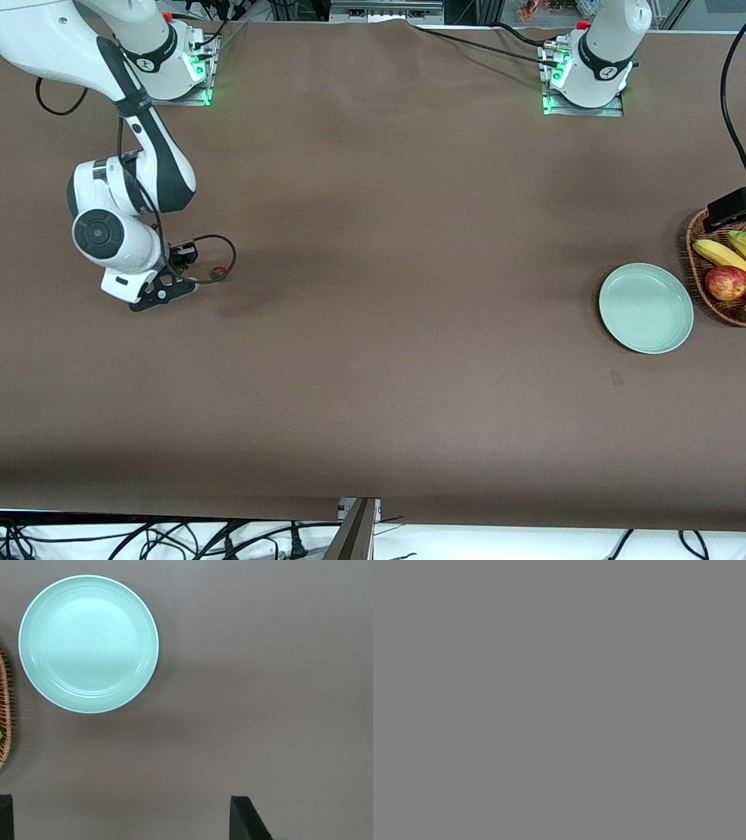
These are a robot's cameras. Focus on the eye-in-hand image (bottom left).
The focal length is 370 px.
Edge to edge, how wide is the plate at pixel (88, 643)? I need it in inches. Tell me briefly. In reality, the plate at pixel (88, 643) is 7.8 in wide.
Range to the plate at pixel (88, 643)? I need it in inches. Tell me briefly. The plate at pixel (88, 643) is at a depth of 21.1 in.
